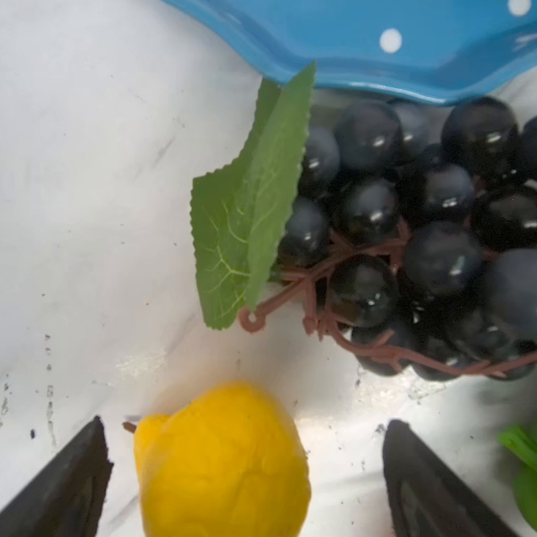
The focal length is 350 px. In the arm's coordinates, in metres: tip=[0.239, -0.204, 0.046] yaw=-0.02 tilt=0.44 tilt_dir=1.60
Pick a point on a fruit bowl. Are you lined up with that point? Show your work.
Fruit bowl: at (424, 19)
Where the gripper would land: (249, 382)
Gap right in the picture ≈ 0.059 m
Gap up in the picture ≈ 0.119 m
Picture right, in the arm's axes = (cos(yaw), sin(yaw)) = (cos(-0.02), sin(-0.02)) = (1.000, -0.020)
Picture up, in the arm's axes = (-sin(yaw), cos(yaw)) = (0.020, 1.000)
Move = gap right * picture right + gap up * picture up = 0.059 * (1.000, -0.020) + 0.119 * (0.020, 1.000) = (0.061, 0.118) m
Goal = tip + move = (0.239, -0.204) + (0.061, 0.118) = (0.300, -0.086) m
Distance to move = sqrt(0.061^2 + 0.118^2) = 0.133 m
Lined up (within 0.02 m)? 0.133 >= 0.02, so no
